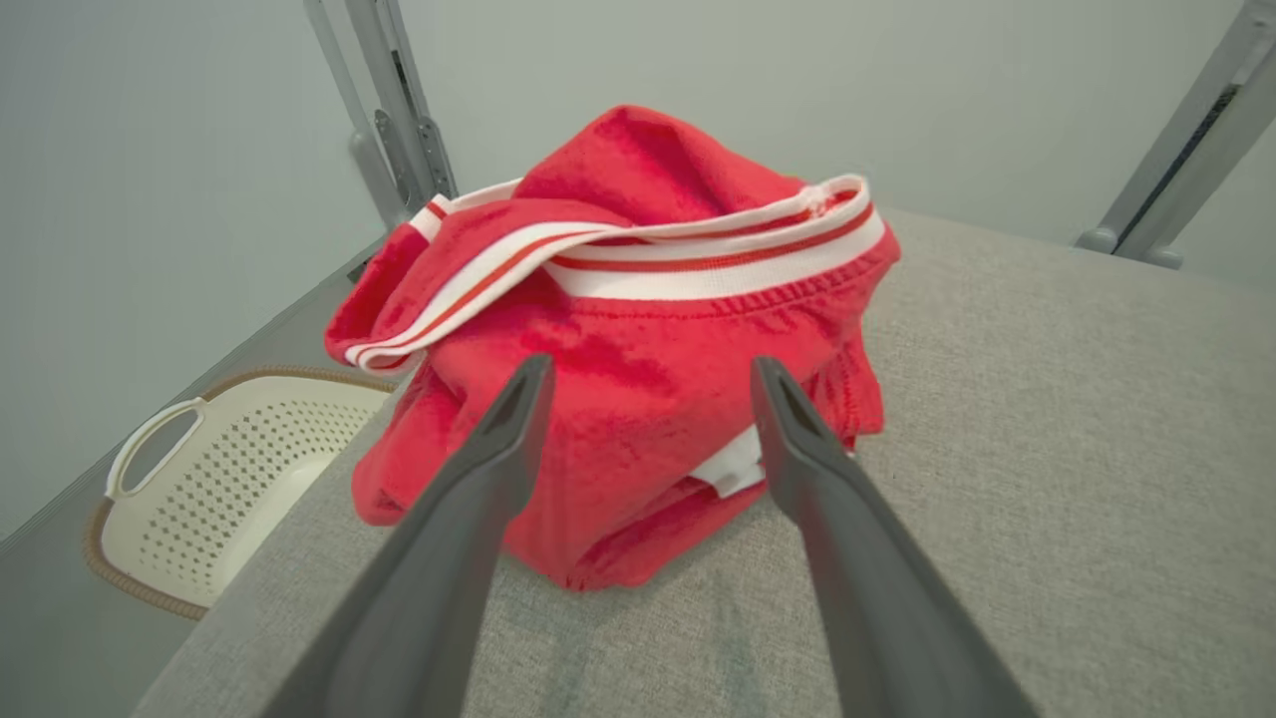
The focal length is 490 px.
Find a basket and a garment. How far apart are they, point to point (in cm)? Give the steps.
Basket: at (220, 488), depth ≈ 55.3 cm
Garment: at (639, 330), depth ≈ 12.8 cm
Gap in the image plane ≈ 51.2 cm
Depth gap = 55.3 − 12.8 = 42.5 cm
Distance = √(gap in the image plane² + depth gap²) = √(51.2² + 42.5²) = 66.5 cm
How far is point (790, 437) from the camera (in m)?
0.081
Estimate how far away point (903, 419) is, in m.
0.211
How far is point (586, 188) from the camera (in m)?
0.155
